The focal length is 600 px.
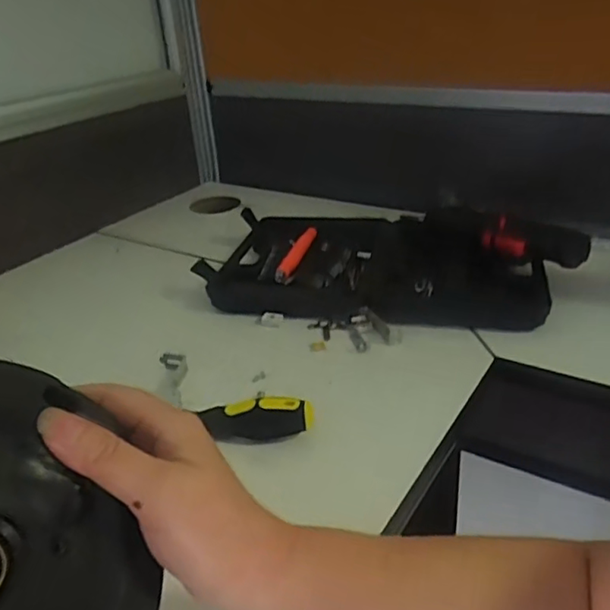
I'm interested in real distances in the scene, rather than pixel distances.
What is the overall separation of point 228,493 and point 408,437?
242 mm

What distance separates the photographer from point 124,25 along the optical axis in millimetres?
957

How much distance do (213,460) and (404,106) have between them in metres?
0.583

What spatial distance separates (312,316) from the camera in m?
0.598

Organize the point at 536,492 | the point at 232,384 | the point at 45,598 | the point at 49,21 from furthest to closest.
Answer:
the point at 49,21 → the point at 536,492 → the point at 232,384 → the point at 45,598

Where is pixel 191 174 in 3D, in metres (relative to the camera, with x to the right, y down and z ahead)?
(-0.191, -0.221, 1.015)

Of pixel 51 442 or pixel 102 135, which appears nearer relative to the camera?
pixel 51 442

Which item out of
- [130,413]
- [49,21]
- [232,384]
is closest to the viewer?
[130,413]

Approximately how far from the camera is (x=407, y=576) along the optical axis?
0.287 m

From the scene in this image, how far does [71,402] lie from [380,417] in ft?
0.913

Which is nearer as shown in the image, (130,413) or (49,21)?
(130,413)

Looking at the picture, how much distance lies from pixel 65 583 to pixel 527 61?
0.439m

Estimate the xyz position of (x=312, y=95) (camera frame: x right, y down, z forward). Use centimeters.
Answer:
(1.0, -28.5, 82.0)

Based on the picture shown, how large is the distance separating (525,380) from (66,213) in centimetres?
67.0

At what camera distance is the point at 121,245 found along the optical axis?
0.798 meters

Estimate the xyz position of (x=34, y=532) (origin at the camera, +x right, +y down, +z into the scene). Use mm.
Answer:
(-105, 88, 233)

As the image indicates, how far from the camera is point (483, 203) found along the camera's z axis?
0.732 metres

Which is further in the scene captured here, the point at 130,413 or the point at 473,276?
the point at 473,276

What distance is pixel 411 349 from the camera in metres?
0.541

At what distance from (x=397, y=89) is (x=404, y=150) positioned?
0.074 meters

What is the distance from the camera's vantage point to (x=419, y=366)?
0.521 m

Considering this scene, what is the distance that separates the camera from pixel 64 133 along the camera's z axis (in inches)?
30.49

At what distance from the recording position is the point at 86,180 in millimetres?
851
